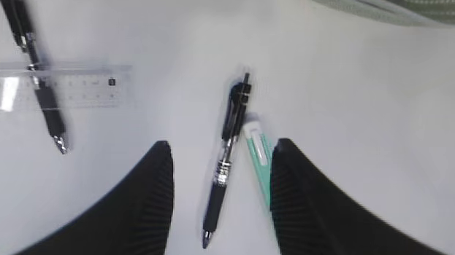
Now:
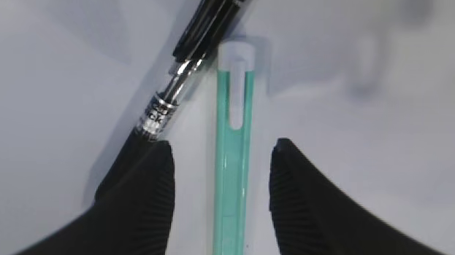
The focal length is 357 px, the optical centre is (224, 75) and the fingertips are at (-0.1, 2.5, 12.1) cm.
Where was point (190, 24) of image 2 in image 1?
[225, 121]
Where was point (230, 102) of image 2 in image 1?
[257, 153]
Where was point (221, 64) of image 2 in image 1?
[247, 135]
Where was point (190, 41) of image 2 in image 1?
[228, 129]
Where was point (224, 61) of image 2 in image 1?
[247, 133]
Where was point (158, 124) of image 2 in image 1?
[225, 175]
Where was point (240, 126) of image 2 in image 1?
[267, 164]
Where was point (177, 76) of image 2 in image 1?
[227, 147]
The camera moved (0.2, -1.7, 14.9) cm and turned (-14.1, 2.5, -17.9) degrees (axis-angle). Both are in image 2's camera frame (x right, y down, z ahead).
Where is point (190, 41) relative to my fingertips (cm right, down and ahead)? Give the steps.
In image 1: (228, 129)
Lens distortion: small
With the camera's turn undone = (228, 129) rotated by (14.1, -2.5, 17.9) degrees = (210, 38)
Parallax in x = 210 - 190 = 20 px
Pixels from centre = 210 - 224 = -14 px
Depth = (focal length * move right - pixels from centre * move ahead) / parallax = (357 * 0.2 - (-14) * 14.9) / 20 = (71.4 - (-208.6)) / 20 = 280 / 20 = 14.0 cm
Right of the camera = (x - centre x) * depth / focal length = (190 - 224) * 14.0 / 357 = -1.3 cm
Down from the camera = (y - centre y) * depth / focal length = (41 - 75) * 14.0 / 357 = -1.3 cm
From the fingertips = (right, down, depth) - fingertips = (-1.3, -1.3, 14.0) - (-0.1, 2.5, 12.1) = (-1.2, -3.8, 1.9) cm
Would the fingertips close on that exact spot? no
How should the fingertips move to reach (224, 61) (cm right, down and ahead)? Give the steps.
In image 1: (247, 133)
Lens distortion: small, but the shift is too small to rely on once the turn is undone
Depth by eye ≈ 14.3 cm
Right of the camera = (x - centre x) * depth / focal length = (224 - 224) * 14.3 / 357 = 0.0 cm
Down from the camera = (y - centre y) * depth / focal length = (61 - 75) * 14.3 / 357 = -0.6 cm
From the fingertips = (right, down, depth) - fingertips = (0.0, -0.6, 14.3) - (-0.1, 2.5, 12.1) = (0.1, -3.1, 2.2) cm
Would the fingertips close on that exact spot? no
